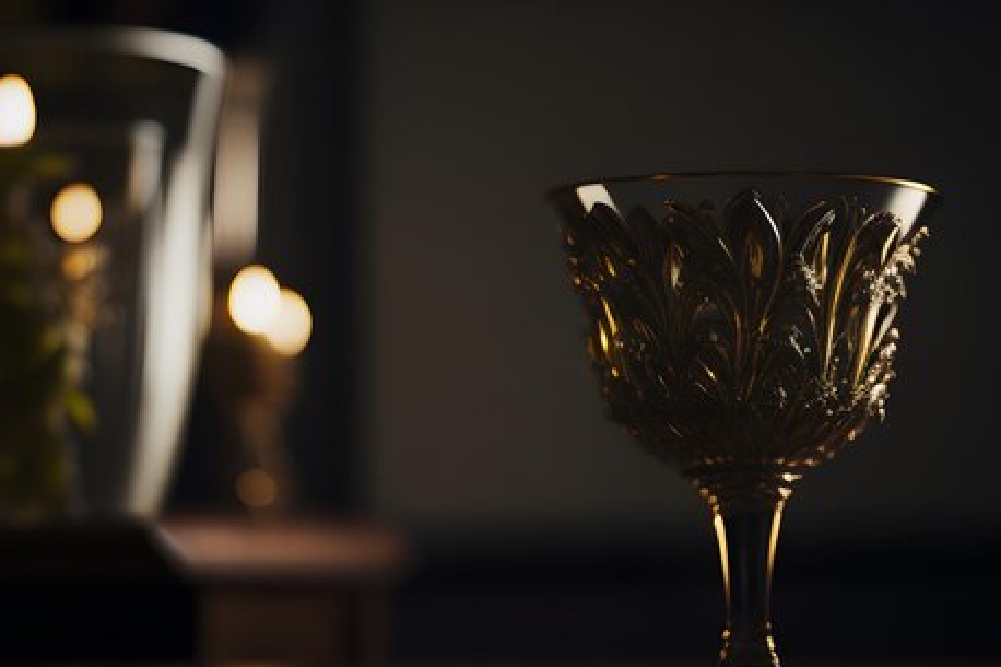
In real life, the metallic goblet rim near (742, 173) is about 0.101m long.
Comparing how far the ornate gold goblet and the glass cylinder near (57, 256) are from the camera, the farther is the glass cylinder.
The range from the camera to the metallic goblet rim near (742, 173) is 0.833m.
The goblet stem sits 0.857m from the camera.
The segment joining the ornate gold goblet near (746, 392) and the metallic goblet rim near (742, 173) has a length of 0.059m.
